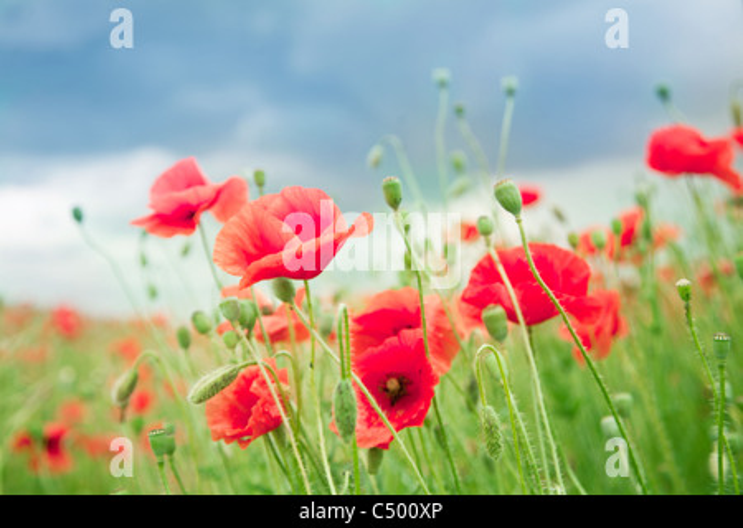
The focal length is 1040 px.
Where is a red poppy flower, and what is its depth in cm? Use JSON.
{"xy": [284, 236], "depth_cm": 41.7}
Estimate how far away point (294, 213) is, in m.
0.42
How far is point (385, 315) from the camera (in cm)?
46.3
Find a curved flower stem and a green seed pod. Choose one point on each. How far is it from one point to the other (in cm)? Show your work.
Curved flower stem: at (585, 355), depth ≈ 39.5 cm
Green seed pod: at (345, 410), depth ≈ 37.6 cm
Offset across the image ≈ 9.2 cm
Depth offset = 39.5 - 37.6 = 1.9 cm
Total distance = √(offset across the image² + depth offset²) = √(9.2² + 1.9²) = 9.4 cm
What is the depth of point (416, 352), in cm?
44.4
